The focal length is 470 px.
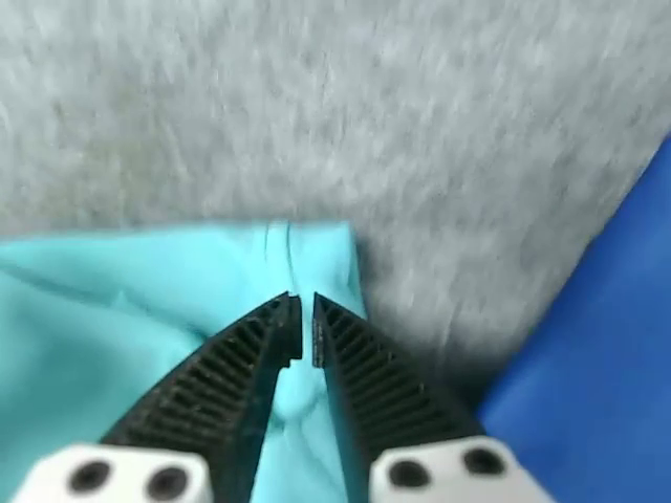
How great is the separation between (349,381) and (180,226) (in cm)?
9.0

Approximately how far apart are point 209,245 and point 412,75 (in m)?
0.083

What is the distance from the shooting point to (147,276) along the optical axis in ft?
0.505

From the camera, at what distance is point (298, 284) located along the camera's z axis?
14.8 centimetres

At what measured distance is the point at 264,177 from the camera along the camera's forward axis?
0.513ft

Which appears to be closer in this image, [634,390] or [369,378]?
[369,378]

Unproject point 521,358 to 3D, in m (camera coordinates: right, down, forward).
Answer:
(0.059, 0.035, 0.147)

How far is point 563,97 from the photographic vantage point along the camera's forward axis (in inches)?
5.76

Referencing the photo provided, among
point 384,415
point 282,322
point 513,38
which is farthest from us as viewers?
point 513,38

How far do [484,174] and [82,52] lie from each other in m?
0.131

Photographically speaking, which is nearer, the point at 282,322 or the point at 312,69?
the point at 282,322

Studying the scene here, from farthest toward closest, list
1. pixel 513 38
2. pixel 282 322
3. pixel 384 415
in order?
pixel 513 38, pixel 282 322, pixel 384 415

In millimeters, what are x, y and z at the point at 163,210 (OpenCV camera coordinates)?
(-56, -12, 160)

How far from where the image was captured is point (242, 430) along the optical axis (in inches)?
3.61

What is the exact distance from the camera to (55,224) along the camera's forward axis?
0.163m

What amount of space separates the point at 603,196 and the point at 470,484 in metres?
0.117

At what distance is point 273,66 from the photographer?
5.76 inches

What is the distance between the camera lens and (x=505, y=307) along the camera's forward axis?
6.56 inches

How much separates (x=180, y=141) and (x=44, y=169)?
0.047m

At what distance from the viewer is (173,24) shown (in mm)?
144

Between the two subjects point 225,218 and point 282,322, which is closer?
point 282,322

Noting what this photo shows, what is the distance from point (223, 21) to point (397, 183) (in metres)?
0.073

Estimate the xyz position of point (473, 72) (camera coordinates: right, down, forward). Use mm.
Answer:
(44, -52, 145)
